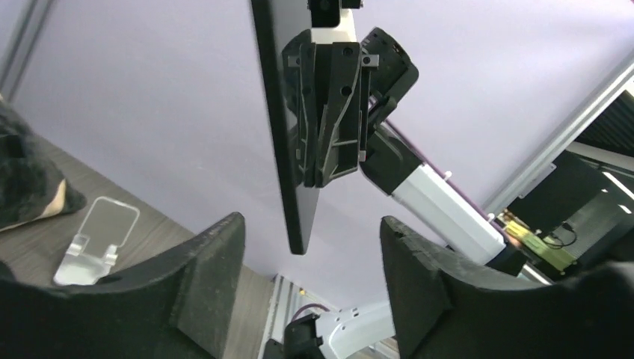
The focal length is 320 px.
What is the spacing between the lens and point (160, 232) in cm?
68.4

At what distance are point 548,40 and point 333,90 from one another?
660mm

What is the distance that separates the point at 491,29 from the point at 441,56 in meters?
0.109

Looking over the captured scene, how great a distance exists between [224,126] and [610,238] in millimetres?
5151

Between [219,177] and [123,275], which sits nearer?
[123,275]

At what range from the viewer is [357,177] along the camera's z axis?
29.57 inches

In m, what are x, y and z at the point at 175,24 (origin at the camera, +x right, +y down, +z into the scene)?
(-0.289, -0.322, 0.656)

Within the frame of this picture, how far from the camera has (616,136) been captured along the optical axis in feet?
9.578

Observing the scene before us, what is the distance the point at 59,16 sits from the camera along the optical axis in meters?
0.650

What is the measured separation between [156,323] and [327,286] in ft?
2.660

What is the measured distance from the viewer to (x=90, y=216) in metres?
0.487

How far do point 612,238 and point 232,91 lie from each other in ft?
16.956

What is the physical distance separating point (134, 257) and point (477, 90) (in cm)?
76.0

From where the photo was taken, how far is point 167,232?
2.288 feet

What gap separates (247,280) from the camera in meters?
0.739

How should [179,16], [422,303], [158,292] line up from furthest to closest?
[179,16] > [422,303] > [158,292]

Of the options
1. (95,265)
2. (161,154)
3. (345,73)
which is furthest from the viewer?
(161,154)

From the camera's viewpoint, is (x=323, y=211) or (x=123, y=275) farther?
(x=323, y=211)

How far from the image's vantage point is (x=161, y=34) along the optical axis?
66.1 cm

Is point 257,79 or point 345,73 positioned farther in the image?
point 257,79

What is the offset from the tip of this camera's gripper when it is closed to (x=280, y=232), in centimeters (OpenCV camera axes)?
(-8.6, 10.8, 64.3)

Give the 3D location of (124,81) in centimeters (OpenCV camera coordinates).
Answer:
(-41.3, -21.4, 68.8)

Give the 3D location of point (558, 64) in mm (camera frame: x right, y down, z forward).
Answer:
(504, -244, 666)

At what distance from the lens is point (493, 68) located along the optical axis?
0.669 meters

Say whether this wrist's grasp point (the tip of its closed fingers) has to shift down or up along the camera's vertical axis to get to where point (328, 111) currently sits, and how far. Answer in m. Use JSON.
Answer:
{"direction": "up", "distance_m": 0.067}

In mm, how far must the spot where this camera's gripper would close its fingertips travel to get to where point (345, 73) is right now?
136

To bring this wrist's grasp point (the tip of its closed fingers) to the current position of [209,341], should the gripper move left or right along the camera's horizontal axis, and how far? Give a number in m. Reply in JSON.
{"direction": "left", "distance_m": 0.031}
